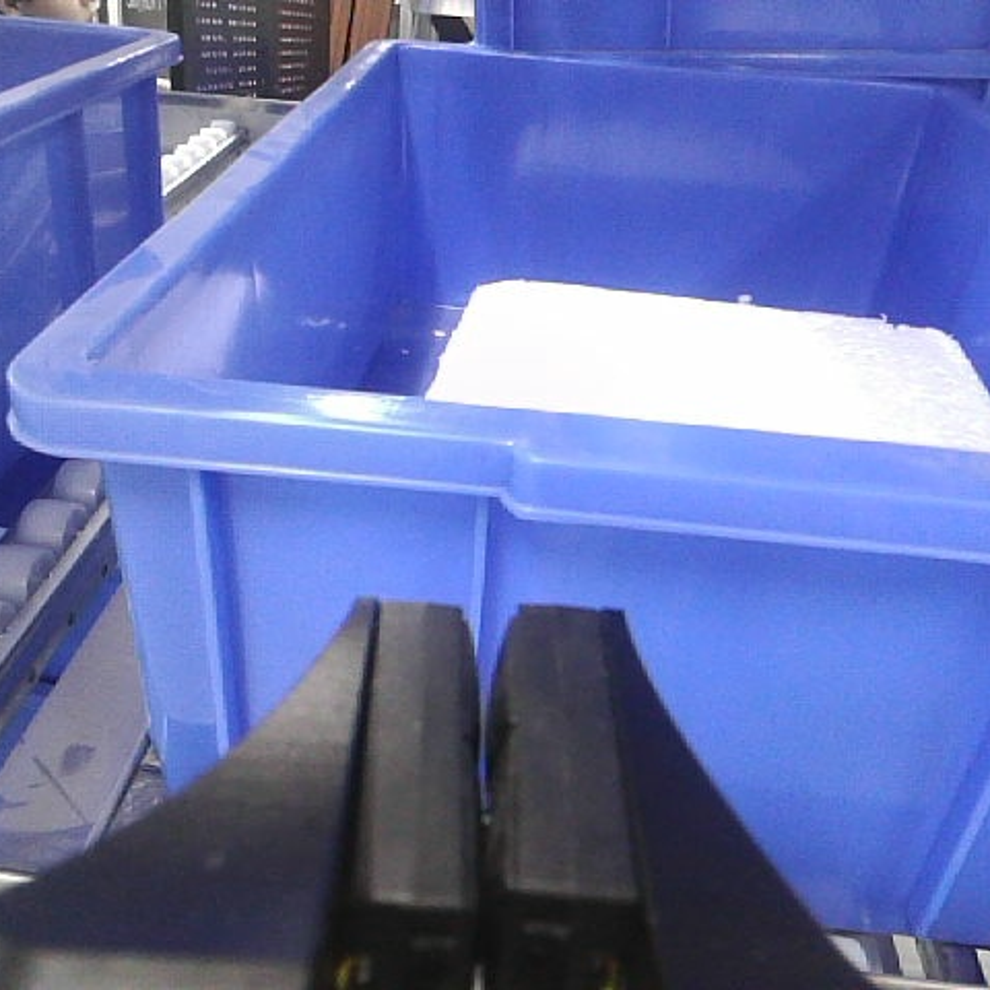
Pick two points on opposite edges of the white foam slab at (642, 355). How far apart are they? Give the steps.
Real span ≈ 24.0 cm
Endpoints: (449, 337), (987, 388)
Apparent span = √((987 − 449)² + (388 − 337)²) = 540 px
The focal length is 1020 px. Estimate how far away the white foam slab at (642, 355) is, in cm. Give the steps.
Depth = focal length × real span ÷ apparent span = 1020 × 24.0 ÷ 540 = 45.3 cm
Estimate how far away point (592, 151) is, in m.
0.638
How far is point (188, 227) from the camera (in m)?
0.308
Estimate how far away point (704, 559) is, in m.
0.232
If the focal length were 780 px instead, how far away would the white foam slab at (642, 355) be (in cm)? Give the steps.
Depth = focal length × real span ÷ apparent span = 780 × 24.0 ÷ 540 = 34.7 cm
